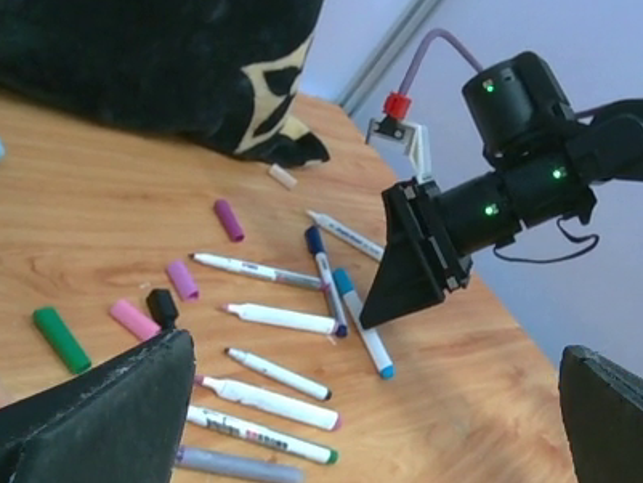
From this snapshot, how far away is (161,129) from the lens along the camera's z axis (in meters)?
0.57

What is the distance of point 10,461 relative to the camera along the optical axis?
80mm

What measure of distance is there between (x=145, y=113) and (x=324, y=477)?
0.33 meters

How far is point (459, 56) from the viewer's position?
93.6 cm

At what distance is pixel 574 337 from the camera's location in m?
0.81

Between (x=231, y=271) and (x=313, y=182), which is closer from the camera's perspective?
(x=231, y=271)

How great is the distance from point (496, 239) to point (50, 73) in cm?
35.4

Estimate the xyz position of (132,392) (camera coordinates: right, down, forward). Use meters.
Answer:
(-0.034, 0.028, 0.116)

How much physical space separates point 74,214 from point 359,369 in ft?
0.80

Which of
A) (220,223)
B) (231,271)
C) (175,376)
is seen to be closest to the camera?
(175,376)

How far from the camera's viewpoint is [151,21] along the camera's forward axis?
477 millimetres

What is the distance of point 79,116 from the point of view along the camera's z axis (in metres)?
0.53

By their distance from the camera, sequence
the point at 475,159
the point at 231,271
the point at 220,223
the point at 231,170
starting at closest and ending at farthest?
the point at 231,271
the point at 220,223
the point at 231,170
the point at 475,159

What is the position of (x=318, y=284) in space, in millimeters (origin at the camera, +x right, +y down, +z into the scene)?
(-2, 39, 554)

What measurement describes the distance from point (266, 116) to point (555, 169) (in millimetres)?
282

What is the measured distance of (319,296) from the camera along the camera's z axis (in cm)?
55.5

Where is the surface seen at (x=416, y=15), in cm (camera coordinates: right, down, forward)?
(14.6, -34.4, 96.6)

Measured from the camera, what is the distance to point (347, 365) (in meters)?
0.51

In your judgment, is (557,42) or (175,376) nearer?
(175,376)

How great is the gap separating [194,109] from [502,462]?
0.41 metres

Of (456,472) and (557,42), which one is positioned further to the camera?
(557,42)

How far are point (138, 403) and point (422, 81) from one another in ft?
3.01

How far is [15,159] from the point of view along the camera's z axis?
449 mm
